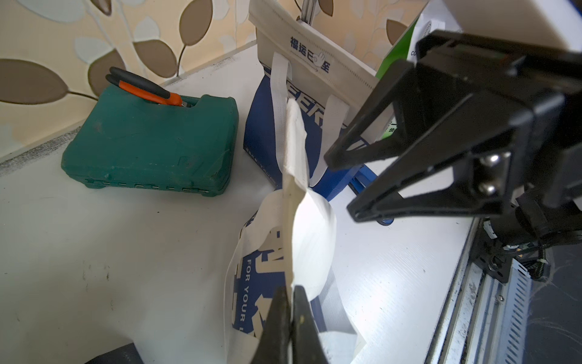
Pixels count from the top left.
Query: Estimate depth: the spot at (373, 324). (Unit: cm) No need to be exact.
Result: 32 centimeters.
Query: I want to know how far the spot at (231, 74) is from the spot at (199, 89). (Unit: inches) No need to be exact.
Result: 4 inches.
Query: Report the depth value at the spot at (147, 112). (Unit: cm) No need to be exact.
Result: 36 centimeters.
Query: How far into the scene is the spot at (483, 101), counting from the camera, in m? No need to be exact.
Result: 0.10 meters.
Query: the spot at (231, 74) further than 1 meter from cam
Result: No.
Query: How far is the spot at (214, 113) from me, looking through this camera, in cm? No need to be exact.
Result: 38 centimeters.
